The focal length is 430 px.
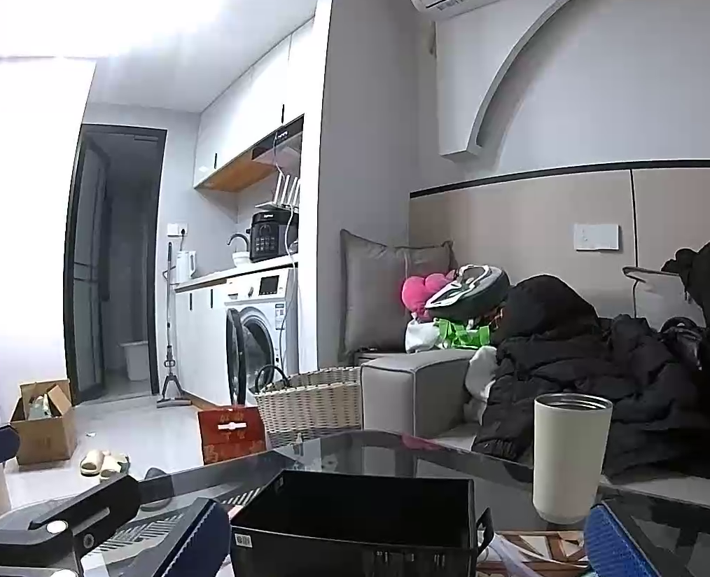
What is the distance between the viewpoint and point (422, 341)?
1490 mm

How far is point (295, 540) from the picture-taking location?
0.245 metres

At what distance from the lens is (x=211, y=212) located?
3397 millimetres

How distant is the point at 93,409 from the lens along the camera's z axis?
2.639 m

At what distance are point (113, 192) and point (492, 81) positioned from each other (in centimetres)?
295.4

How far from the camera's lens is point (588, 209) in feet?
4.557

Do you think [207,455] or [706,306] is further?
[207,455]

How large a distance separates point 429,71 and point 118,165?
258.3cm

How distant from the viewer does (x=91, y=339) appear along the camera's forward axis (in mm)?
2995

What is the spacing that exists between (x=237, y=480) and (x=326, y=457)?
0.154 meters

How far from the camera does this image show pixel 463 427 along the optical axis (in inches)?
41.04

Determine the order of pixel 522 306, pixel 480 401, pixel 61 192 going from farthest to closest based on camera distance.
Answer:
1. pixel 61 192
2. pixel 522 306
3. pixel 480 401

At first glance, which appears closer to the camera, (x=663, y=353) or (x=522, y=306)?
(x=663, y=353)

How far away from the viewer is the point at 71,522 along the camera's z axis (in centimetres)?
10.4

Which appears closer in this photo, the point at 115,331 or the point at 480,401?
the point at 480,401

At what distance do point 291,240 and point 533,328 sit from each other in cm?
123.7

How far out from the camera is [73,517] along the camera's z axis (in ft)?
0.348

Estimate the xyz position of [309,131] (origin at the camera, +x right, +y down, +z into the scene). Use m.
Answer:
(-0.208, -0.681, 1.767)

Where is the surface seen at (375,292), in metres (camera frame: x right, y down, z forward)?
(0.080, 0.015, 1.672)

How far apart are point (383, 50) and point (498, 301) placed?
4.627 ft

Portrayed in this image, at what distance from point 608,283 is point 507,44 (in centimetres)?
114.7

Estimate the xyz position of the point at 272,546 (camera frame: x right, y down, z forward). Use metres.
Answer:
(-0.061, 0.170, 0.249)

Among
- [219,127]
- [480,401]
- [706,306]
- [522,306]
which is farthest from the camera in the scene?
[219,127]
